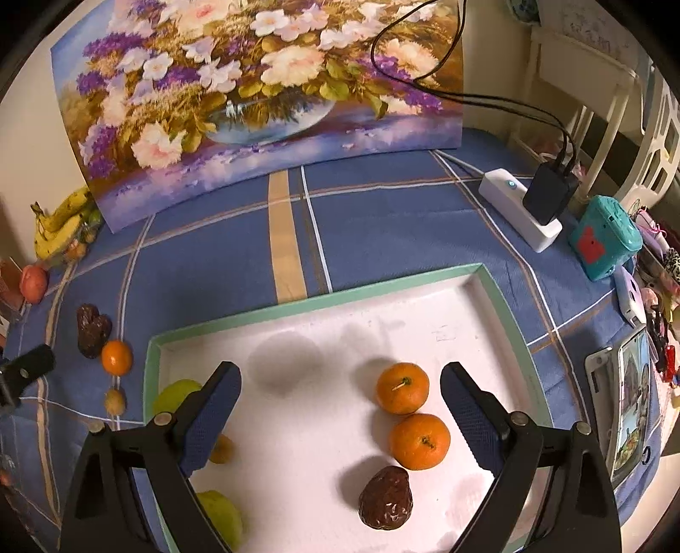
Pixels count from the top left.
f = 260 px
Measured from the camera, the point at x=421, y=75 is 247 mm away.
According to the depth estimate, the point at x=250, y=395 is 179 mm from the camera.
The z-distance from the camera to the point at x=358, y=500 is 136 mm.
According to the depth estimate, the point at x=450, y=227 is 250 mm from the camera.
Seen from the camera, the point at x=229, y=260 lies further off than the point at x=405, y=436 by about 108 mm.
